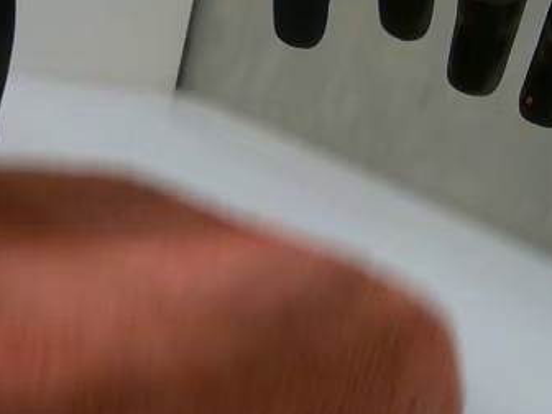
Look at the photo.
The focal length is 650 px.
dist point (473, 308) to point (542, 201)? Use centimeters.
=> Straight-line distance, point (473, 308) to point (542, 201): 21.4 cm.
Which of the two, point (386, 91) or point (170, 55), is further from the camera?
=> Looking at point (386, 91) and point (170, 55), the one further back is point (170, 55).
I need the actual distance from point (534, 268) to point (386, 91), not the on-screen one. Use centimeters.
=> distance from point (534, 268) to point (386, 91) is roughly 25.3 cm
